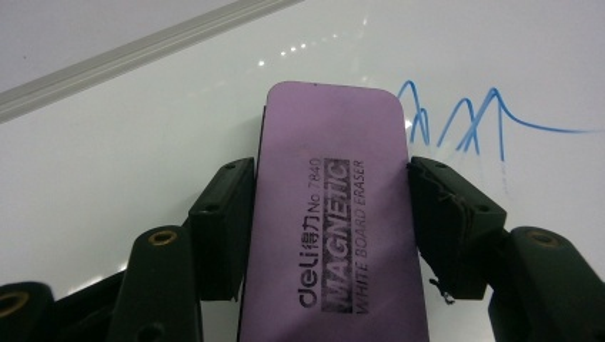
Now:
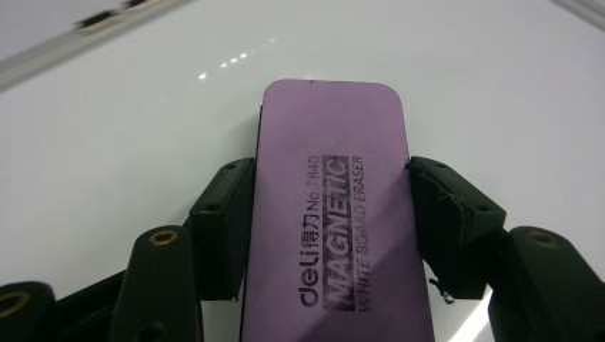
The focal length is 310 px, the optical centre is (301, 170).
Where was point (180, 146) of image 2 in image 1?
[392, 83]
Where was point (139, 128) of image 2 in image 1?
[355, 65]
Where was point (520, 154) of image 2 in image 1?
out of view
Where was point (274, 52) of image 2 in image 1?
[466, 17]
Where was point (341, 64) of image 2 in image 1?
[530, 35]
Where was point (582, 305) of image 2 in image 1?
on the gripper
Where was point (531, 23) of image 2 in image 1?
out of view
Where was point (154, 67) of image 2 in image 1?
[362, 18]
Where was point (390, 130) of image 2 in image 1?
moved
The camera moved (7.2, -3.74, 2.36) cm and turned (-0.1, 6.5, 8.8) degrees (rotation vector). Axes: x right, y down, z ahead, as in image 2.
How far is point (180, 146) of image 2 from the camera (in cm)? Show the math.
In image 1: (392, 83)
Lens distortion: small
With the camera's turn undone = (392, 83) rotated by (0.1, -6.5, -8.8) degrees = (341, 75)
Disparity in x = 341 - 180 = 161 px
Pixels from centre = 341 - 301 = 40 px
Depth = (focal length * move right - pixels from centre * move ahead) / disparity = (310 * 7.2 - 40 * 2.36) / 161 = (2232 - 94.4) / 161 = 2137.6 / 161 = 13.3 cm
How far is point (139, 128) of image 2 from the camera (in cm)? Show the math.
In image 1: (355, 65)
Lens distortion: small
With the camera's turn undone = (355, 65) rotated by (0.1, -6.5, -8.8) degrees = (303, 61)
Disparity in x = 303 - 139 = 164 px
Pixels from centre = 303 - 301 = 2 px
Depth = (focal length * move right - pixels from centre * move ahead) / disparity = (310 * 7.2 - 2 * 2.36) / 164 = (2232 - 4.72) / 164 = 2227.28 / 164 = 13.6 cm
